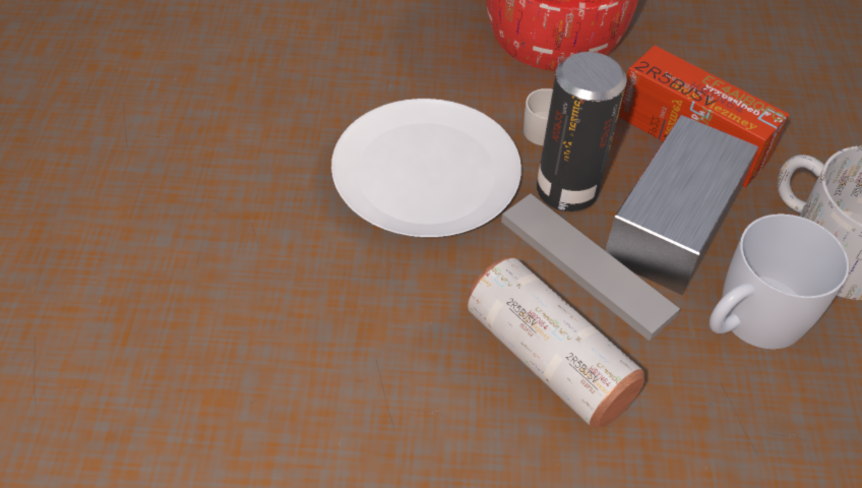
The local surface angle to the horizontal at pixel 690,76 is 0 degrees.
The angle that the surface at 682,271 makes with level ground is 90 degrees.
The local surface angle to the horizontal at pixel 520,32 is 84 degrees.
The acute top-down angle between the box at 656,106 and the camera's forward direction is 52 degrees.
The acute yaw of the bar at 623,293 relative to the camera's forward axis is 45 degrees.
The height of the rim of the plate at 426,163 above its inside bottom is 0.010 m.
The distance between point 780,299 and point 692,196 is 0.115 m.
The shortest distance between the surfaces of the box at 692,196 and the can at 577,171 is 0.030 m.
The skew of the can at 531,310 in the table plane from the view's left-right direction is 49 degrees.
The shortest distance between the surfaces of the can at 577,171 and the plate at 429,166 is 0.014 m.
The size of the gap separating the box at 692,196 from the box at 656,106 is 0.004 m.
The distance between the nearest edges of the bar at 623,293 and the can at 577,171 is 0.006 m.
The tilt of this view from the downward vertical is 39 degrees.
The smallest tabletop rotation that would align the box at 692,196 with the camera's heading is 29 degrees.
